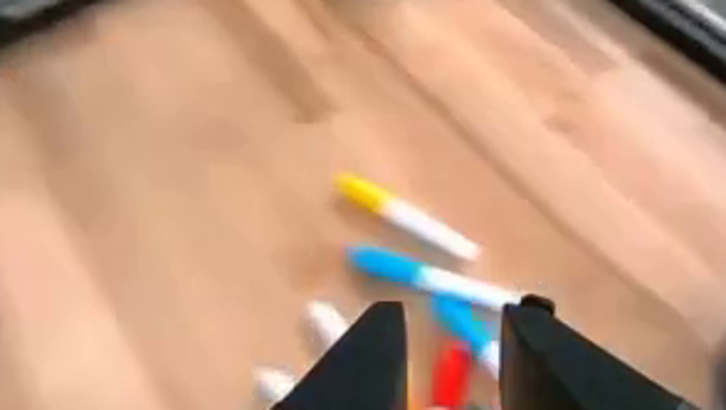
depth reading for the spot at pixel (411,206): 17.4 in
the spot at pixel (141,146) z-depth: 19.6 in
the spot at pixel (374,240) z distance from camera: 17.0 in
